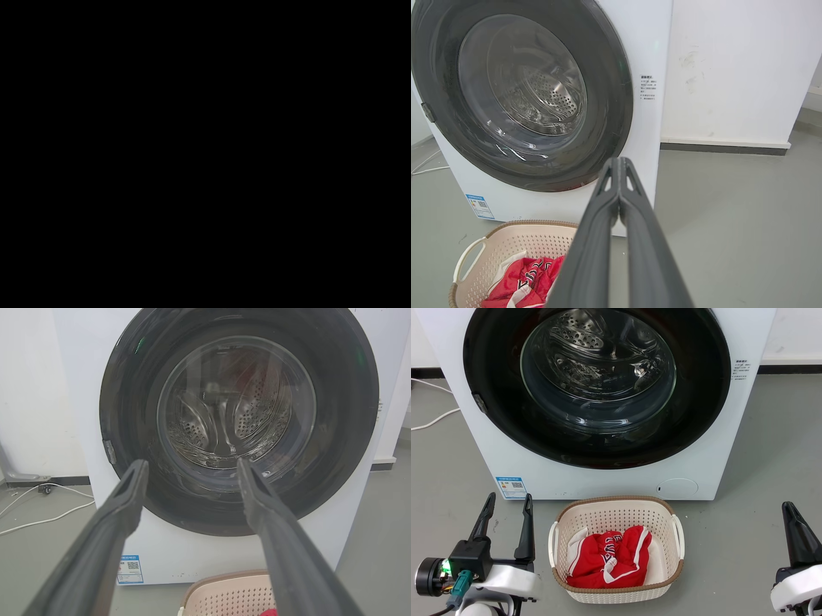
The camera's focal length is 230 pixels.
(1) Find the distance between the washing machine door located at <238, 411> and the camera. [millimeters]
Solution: approximately 486 millimeters
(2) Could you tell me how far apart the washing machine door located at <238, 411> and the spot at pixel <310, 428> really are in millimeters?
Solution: approximately 147 millimeters
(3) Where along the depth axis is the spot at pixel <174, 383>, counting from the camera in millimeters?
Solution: approximately 423 millimeters
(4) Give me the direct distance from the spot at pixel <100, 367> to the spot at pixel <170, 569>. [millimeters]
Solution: approximately 515 millimeters
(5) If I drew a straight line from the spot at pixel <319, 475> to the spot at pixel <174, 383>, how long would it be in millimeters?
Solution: approximately 342 millimeters
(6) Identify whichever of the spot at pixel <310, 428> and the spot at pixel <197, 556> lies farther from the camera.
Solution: the spot at pixel <197, 556>
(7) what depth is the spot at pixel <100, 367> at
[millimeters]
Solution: approximately 383 millimeters
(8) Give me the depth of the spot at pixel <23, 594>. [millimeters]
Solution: approximately 644 millimeters
